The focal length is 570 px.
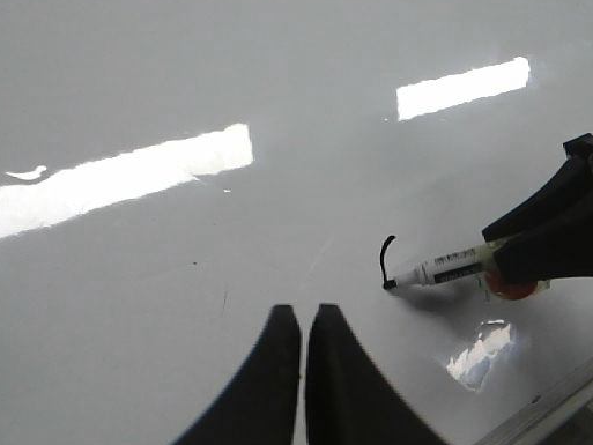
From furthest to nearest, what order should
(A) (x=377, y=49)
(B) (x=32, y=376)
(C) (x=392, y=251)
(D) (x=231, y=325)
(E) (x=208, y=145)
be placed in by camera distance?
1. (A) (x=377, y=49)
2. (C) (x=392, y=251)
3. (E) (x=208, y=145)
4. (D) (x=231, y=325)
5. (B) (x=32, y=376)

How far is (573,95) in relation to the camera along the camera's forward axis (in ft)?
1.68

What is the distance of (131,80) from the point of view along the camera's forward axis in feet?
1.01

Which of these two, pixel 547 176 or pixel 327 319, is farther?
pixel 547 176

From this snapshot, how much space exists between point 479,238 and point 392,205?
0.235 feet

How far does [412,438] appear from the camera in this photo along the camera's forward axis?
7.1 cm

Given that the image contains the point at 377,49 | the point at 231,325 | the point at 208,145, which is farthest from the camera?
the point at 377,49

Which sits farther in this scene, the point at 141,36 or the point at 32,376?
the point at 141,36

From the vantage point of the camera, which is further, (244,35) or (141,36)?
(244,35)

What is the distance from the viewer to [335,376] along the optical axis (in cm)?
8.6

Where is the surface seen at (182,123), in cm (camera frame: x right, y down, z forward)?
(-6.3, -5.5, 31.3)

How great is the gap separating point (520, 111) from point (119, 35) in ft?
1.06

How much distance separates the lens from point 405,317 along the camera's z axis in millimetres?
335

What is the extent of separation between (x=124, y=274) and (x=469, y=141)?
0.895 feet

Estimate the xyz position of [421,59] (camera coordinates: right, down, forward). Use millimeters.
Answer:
(96, -125, 430)

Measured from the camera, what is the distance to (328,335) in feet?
0.32

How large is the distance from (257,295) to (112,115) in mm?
120

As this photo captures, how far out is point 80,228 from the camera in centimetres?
26.7

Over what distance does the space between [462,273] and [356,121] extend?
0.390ft

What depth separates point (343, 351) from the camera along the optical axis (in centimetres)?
9.3

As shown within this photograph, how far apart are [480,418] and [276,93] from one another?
22.6 centimetres

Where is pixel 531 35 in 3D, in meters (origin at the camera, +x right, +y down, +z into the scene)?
(0.216, -0.173, 0.515)

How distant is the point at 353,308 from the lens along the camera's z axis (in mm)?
322
